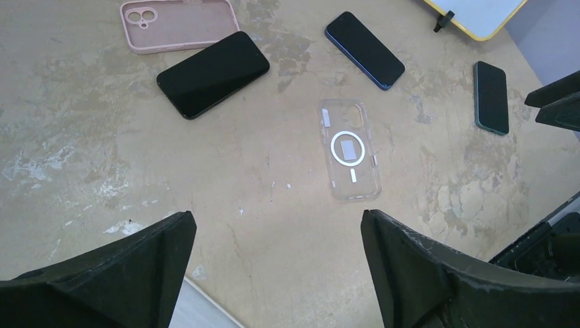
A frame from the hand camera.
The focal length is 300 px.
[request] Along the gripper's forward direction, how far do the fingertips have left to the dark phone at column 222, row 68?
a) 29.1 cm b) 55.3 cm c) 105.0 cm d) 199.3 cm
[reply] a)
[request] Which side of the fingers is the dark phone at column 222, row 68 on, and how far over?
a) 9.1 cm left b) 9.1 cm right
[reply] a)
